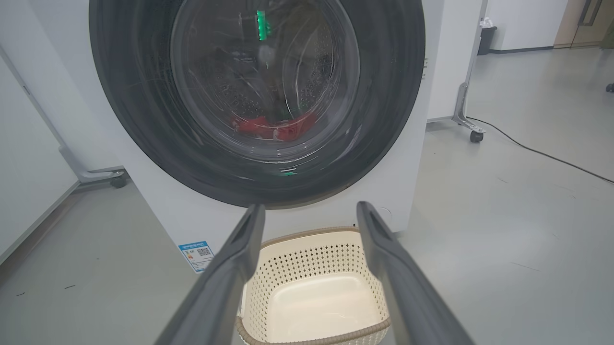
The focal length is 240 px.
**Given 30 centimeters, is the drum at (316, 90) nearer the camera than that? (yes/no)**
no

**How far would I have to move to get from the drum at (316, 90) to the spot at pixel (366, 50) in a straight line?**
11.9 centimeters

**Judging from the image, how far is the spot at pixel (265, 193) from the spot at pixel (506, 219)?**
72.0 centimeters

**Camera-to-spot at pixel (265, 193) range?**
43.6 centimeters

